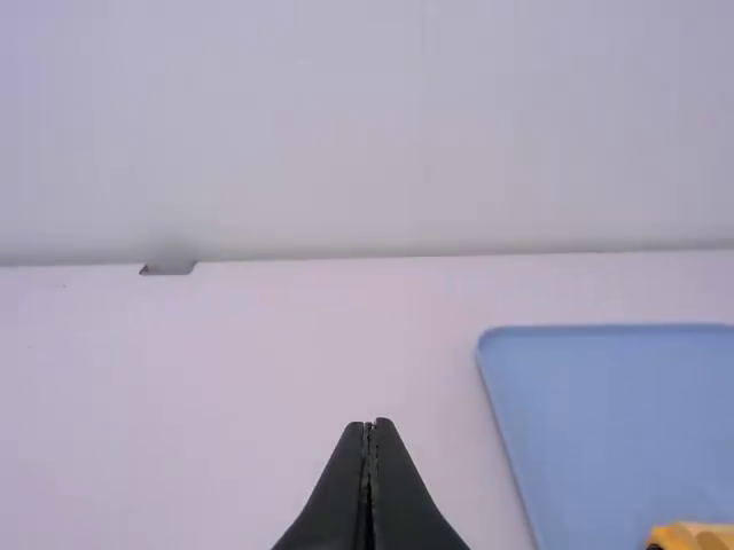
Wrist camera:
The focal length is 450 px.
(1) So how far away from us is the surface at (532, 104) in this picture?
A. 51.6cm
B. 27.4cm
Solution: A
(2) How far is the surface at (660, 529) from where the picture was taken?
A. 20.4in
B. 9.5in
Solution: B
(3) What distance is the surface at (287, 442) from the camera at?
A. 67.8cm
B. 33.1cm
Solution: B
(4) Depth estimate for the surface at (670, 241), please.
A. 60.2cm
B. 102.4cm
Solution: A
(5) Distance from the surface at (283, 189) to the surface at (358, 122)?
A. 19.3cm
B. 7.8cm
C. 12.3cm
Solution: C
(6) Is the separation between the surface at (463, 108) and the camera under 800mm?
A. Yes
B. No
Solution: A
